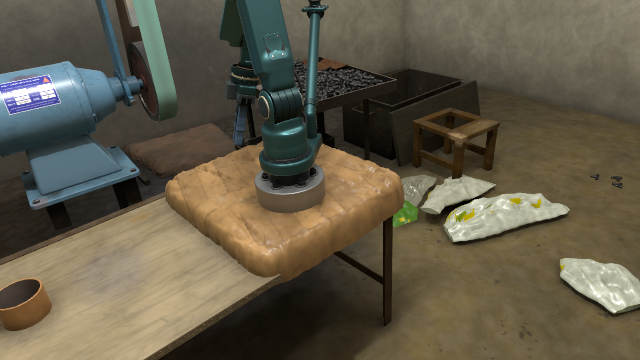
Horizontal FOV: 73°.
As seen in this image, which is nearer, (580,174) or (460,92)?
(580,174)

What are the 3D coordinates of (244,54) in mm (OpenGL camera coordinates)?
(-165, 274, -945)

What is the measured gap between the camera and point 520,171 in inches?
72.69

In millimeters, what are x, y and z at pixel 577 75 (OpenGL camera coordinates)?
(1394, 566, -2339)

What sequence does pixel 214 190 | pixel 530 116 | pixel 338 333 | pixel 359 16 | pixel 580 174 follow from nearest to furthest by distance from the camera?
1. pixel 214 190
2. pixel 338 333
3. pixel 580 174
4. pixel 530 116
5. pixel 359 16

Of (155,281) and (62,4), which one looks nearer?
(155,281)

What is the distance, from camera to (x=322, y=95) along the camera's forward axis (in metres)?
1.372

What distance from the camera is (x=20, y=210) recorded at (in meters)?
1.859

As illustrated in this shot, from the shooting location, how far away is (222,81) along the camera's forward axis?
2.590 meters

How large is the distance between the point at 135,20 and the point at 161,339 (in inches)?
30.30

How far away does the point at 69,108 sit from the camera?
1.048 metres

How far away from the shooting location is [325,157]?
108.1cm

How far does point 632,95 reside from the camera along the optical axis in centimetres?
215.3

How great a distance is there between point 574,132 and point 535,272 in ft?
3.810

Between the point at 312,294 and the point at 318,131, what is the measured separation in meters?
0.738

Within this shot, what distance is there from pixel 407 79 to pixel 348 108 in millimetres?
489

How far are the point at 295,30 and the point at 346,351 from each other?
7.082 ft

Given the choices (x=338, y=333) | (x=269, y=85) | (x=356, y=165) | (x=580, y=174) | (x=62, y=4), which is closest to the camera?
(x=269, y=85)

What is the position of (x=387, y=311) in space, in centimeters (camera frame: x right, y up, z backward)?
(17.9, -34.9, -114.7)

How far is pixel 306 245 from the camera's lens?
803 millimetres

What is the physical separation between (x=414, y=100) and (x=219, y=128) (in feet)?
3.627

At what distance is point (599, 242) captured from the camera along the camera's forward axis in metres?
1.406

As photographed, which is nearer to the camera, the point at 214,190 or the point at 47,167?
the point at 214,190
